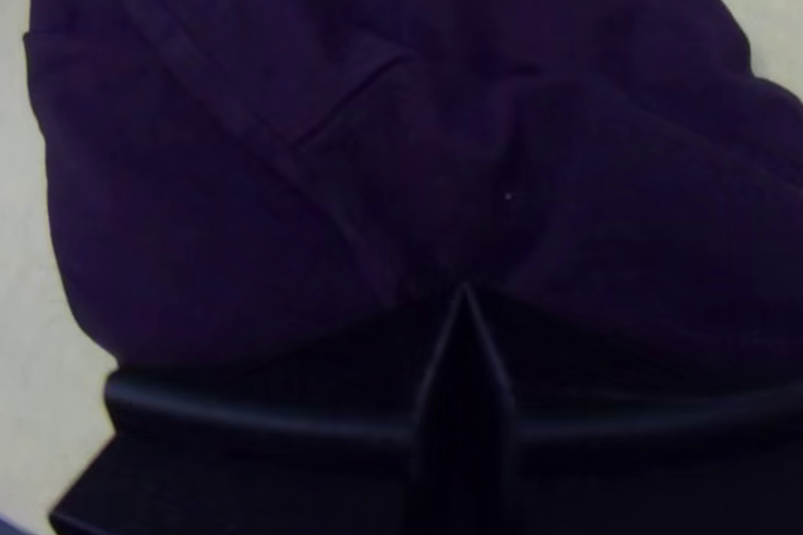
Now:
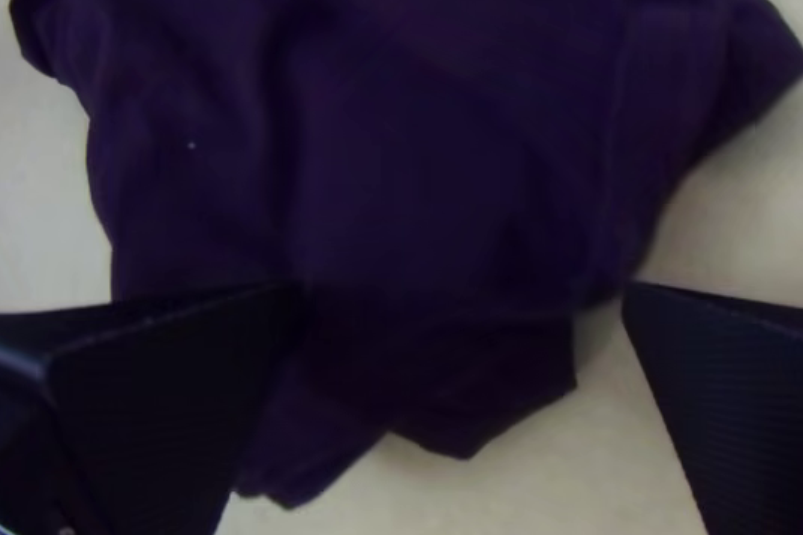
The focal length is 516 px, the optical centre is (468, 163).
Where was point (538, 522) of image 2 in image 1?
out of view
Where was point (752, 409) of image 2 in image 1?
on the gripper
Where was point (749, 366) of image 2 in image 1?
on the gripper
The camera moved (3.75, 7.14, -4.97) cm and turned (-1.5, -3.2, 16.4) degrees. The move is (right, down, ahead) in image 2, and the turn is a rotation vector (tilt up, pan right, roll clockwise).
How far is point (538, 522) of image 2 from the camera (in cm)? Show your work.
In image 1: out of view, so can't triangulate
Estimated depth: about 14.3 cm
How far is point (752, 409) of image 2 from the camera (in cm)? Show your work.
In image 1: it moves with the camera, so can't triangulate
Estimated depth: about 6.0 cm
